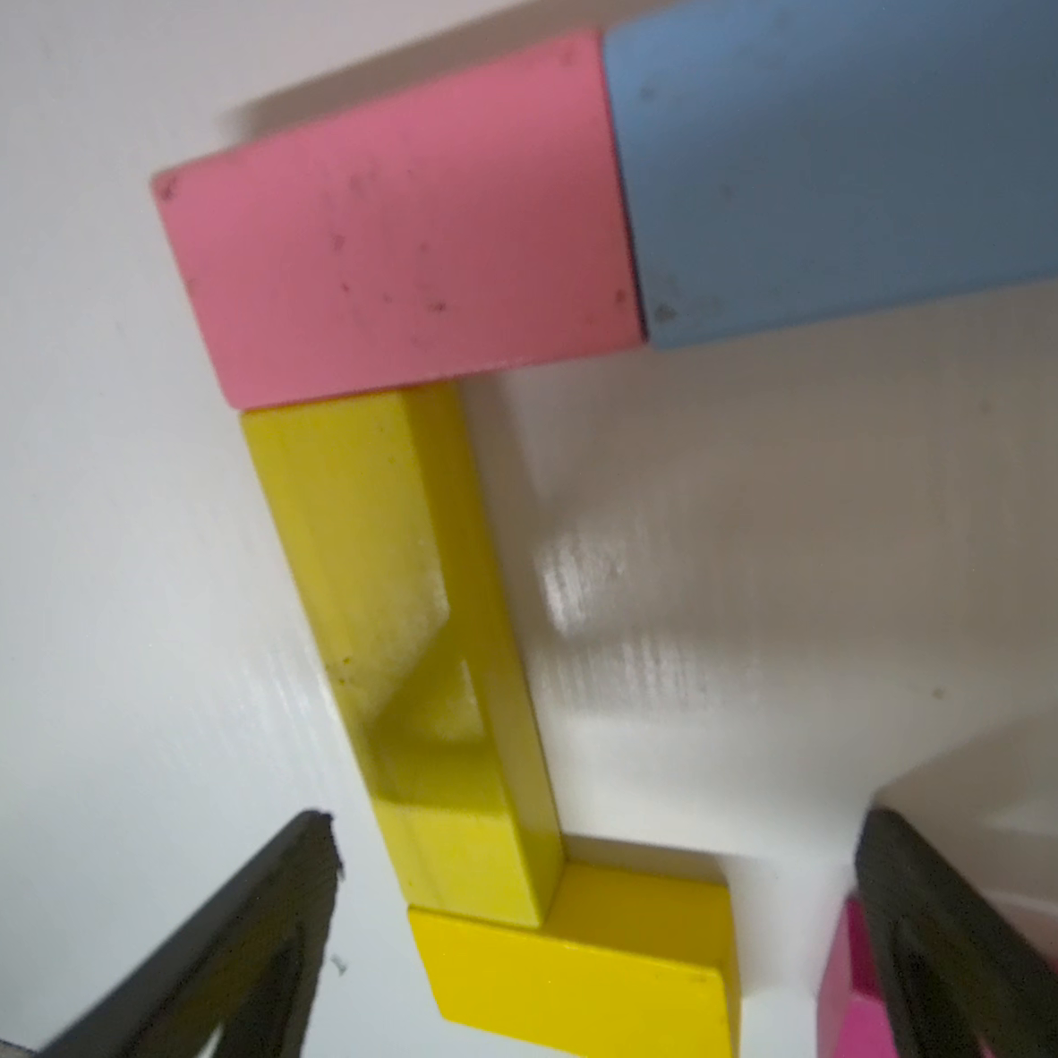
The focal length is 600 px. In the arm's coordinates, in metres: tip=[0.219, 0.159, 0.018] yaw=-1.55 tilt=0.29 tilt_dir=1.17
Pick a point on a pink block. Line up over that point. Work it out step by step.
Pink block: pixel (401, 261)
Going straight down, the gripper lands at: (610, 794)
Gap right in the picture ≈ -0.022 m
Gap up in the picture ≈ 0.082 m
Picture right, in the arm's axes = (cos(yaw), sin(yaw)) = (cos(-1.55), sin(-1.55)) = (0.021, -1.000)
Picture up, in the arm's axes = (-sin(yaw), cos(yaw)) = (1.000, 0.021)
Move = gap right × picture right + gap up × picture up = -0.022 × (0.021, -1.000) + 0.082 × (1.000, 0.021) = (0.082, 0.024) m
New position = tip + move = (0.219, 0.159) + (0.082, 0.024) = (0.301, 0.183) m
Distance to move = √(0.082² + 0.024²) = 0.085 m
Lined up before moving (within 0.02 m)? 0.085 ≥ 0.02, so no
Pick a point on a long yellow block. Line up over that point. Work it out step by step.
Long yellow block: pixel (401, 636)
Going straight down, the gripper lands at: (610, 794)
Gap right in the picture ≈ -0.030 m
Gap up in the picture ≈ 0.033 m
Picture right, in the arm's axes = (cos(yaw), sin(yaw)) = (cos(-1.55), sin(-1.55)) = (0.021, -1.000)
Picture up, in the arm's axes = (-sin(yaw), cos(yaw)) = (1.000, 0.021)
Move = gap right × picture right + gap up × picture up = -0.030 × (0.021, -1.000) + 0.033 × (1.000, 0.021) = (0.032, 0.031) m
New position = tip + move = (0.219, 0.159) + (0.032, 0.031) = (0.251, 0.190) m
Distance to move = √(0.032² + 0.031²) = 0.045 m
Lined up before moving (within 0.02 m)? 0.045 ≥ 0.02, so no
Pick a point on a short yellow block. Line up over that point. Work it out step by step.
Short yellow block: pixel (577, 971)
Going straight down, the gripper lands at: (610, 794)
Gap right in the picture ≈ -0.003 m
Gap up in the picture ≈ -0.026 m
Picture right, in the arm's axes = (cos(yaw), sin(yaw)) = (cos(-1.55), sin(-1.55)) = (0.021, -1.000)
Picture up, in the arm's axes = (-sin(yaw), cos(yaw)) = (1.000, 0.021)
Move = gap right × picture right + gap up × picture up = -0.003 × (0.021, -1.000) + (-0.026) × (1.000, 0.021) = (-0.026, 0.002) m
New position = tip + move = (0.219, 0.159) + (-0.026, 0.002) = (0.193, 0.161) m
Distance to move = √((-0.026)² + 0.002²) = 0.026 m
Lined up before moving (within 0.02 m)? 0.026 ≥ 0.02, so no
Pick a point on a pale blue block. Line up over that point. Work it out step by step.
Pale blue block: pixel (1004, 143)
Going straight down, the gripper lands at: (610, 794)
Gap right in the picture ≈ 0.038 m
Gap up in the picture ≈ 0.090 m
Picture right, in the arm's axes = (cos(yaw), sin(yaw)) = (cos(-1.55), sin(-1.55)) = (0.021, -1.000)
Picture up, in the arm's axes = (-sin(yaw), cos(yaw)) = (1.000, 0.021)
Move = gap right × picture right + gap up × picture up = 0.038 × (0.021, -1.000) + 0.090 × (1.000, 0.021) = (0.091, -0.036) m
New position = tip + move = (0.219, 0.159) + (0.091, -0.036) = (0.310, 0.123) m
Distance to move = √(0.091² + (-0.036)²) = 0.098 m
Lined up before moving (within 0.02 m)? 0.098 ≥ 0.02, so no
